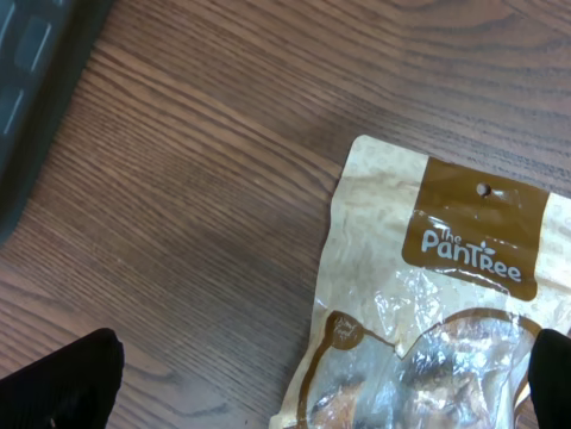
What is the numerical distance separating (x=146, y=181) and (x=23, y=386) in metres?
0.189

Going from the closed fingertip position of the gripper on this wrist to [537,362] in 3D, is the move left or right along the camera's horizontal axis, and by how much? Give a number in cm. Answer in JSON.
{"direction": "right", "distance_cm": 4.7}

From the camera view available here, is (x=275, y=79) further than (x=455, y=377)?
Yes

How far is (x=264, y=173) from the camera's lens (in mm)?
233

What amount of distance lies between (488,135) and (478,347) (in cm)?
11.5

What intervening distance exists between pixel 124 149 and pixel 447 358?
22.4 centimetres

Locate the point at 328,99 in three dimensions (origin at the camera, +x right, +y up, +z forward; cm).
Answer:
(2.6, 6.7, 22.5)

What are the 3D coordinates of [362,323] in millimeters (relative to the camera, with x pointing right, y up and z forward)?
(42, -59, 206)

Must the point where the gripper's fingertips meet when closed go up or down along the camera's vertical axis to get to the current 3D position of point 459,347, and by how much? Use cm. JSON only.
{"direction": "down", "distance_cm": 3.4}

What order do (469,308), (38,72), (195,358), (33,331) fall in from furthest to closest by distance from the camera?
(33,331)
(195,358)
(38,72)
(469,308)

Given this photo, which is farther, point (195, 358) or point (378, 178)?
point (195, 358)

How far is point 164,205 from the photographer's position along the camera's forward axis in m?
0.246

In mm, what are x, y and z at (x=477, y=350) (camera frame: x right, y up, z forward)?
(98, -70, 188)

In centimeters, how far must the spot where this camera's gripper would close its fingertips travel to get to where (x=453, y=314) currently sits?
12.3

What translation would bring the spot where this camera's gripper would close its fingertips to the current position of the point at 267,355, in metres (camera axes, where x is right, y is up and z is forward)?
(-0.018, -0.052, 0.141)

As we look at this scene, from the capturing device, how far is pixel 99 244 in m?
0.256

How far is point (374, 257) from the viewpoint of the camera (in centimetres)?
20.4

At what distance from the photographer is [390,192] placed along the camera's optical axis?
0.210 m

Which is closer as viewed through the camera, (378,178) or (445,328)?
(445,328)

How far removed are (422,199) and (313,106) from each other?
8.3cm

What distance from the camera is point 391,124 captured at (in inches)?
8.59

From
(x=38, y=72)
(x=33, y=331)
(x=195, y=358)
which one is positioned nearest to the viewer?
(x=38, y=72)

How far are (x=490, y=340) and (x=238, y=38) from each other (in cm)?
21.9

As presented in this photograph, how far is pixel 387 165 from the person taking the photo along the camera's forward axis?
8.54 inches

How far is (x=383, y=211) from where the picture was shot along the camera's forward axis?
20.4cm

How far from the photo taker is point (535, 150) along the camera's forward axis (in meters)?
0.203
